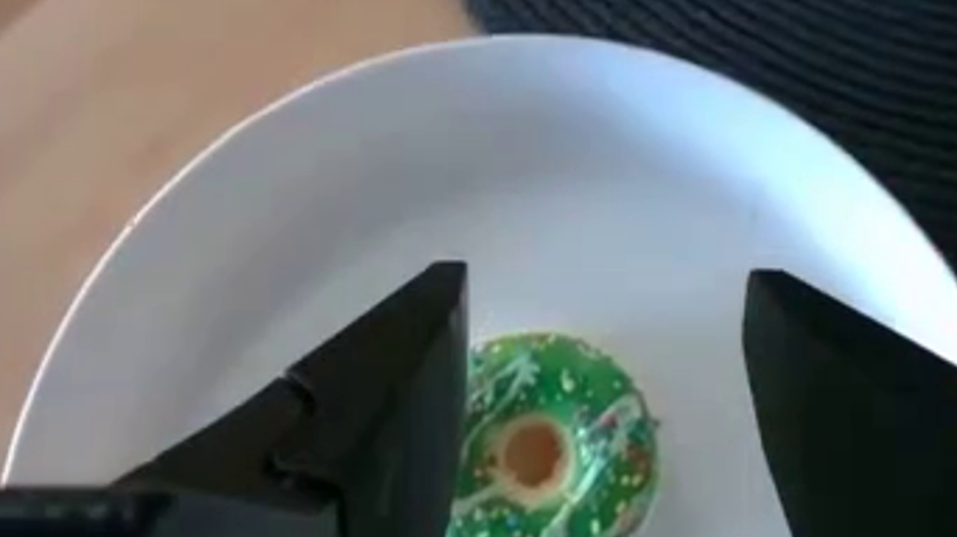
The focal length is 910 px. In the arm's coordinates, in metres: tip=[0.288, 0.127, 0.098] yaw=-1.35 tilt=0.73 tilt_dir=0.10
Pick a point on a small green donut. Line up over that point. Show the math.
Small green donut: pixel (544, 457)
Where the gripper would land: (558, 391)
Offset right in the image ≈ -0.003 m
Offset up in the image ≈ -0.012 m
Image right, in the arm's axes = (cos(yaw), sin(yaw)) = (cos(-1.35), sin(-1.35)) = (0.219, -0.976)
Image up, in the arm's axes = (-sin(yaw), cos(yaw)) = (0.976, 0.219)
Move = offset right × image right + offset up × image up = -0.003 × (0.219, -0.976) + (-0.012) × (0.976, 0.219) = (-0.012, 0.000) m
Target = tip + move = (0.288, 0.127) + (-0.012, 0.000) = (0.276, 0.127) m
Distance to move = √((-0.012)² + 0.000²) = 0.012 m
Lined up already (within 0.02 m)? 0.012 < 0.02, so yes
